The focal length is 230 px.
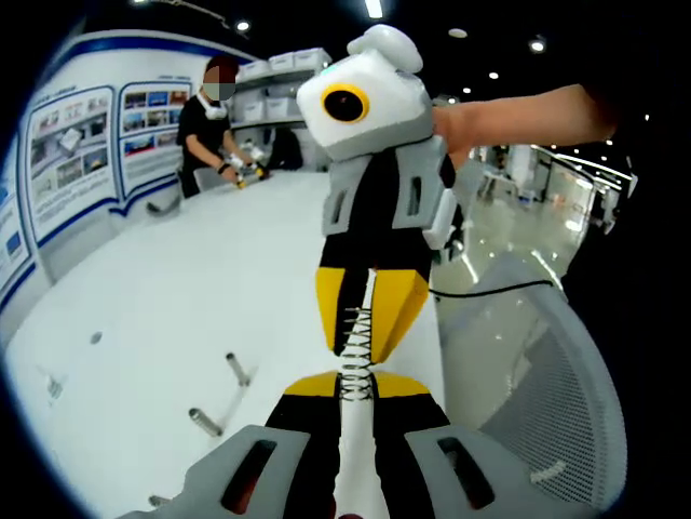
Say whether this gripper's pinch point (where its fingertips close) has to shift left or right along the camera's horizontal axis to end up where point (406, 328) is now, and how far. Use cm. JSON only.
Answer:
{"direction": "right", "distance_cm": 2.5}

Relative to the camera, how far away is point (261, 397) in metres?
0.223

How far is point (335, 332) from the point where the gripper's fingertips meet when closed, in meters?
0.026

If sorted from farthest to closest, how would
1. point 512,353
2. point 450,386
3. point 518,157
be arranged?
point 518,157
point 450,386
point 512,353

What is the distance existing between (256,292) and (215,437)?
0.872 feet

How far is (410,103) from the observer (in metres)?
0.097

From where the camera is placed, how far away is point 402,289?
101 millimetres

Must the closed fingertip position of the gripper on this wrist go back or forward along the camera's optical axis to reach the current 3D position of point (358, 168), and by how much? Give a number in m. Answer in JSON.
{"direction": "forward", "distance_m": 0.028}

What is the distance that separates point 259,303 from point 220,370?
0.469ft

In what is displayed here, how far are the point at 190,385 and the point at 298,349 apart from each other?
0.534 feet

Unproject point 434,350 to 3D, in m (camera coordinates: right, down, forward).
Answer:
(0.123, 0.124, 0.298)

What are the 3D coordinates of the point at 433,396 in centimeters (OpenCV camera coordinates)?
(10.3, 16.2, 23.5)

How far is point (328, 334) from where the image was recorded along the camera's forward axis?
0.118m

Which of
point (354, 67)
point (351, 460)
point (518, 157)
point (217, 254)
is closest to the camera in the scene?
point (354, 67)

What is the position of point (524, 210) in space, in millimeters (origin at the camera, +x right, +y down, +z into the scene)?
(3982, -1234, 4005)

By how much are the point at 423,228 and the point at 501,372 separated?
24.3 cm

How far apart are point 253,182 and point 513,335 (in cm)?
144.8

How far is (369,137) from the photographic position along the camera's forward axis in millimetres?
124

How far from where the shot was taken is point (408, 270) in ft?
0.337

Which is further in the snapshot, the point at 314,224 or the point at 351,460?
the point at 314,224

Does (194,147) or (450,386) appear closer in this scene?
(450,386)

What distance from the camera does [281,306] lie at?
1.199ft

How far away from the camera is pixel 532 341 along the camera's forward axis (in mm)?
196

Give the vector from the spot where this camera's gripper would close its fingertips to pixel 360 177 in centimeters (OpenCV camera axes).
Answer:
(0.3, -11.4, 2.5)

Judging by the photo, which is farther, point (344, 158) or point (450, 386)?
point (450, 386)

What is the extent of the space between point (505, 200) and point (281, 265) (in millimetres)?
5677

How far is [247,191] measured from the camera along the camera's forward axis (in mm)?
1038
